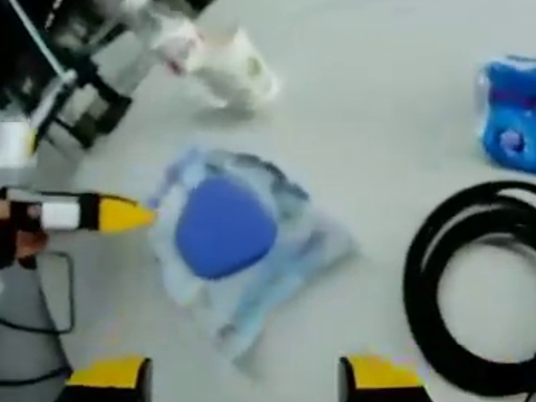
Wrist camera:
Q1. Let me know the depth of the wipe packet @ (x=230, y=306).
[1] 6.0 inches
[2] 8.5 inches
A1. [2] 8.5 inches

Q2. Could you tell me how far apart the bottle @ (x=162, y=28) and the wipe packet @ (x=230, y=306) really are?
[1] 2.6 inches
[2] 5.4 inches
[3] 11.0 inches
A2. [3] 11.0 inches

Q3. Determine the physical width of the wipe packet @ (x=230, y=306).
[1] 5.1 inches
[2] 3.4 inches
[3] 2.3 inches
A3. [1] 5.1 inches

